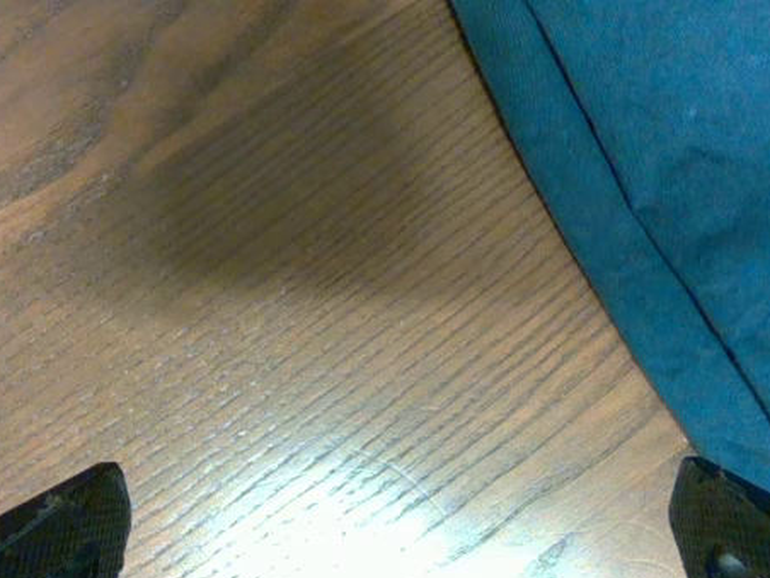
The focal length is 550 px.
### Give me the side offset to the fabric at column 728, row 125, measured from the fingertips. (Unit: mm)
right by 109 mm

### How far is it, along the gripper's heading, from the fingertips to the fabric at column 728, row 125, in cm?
11.8 cm

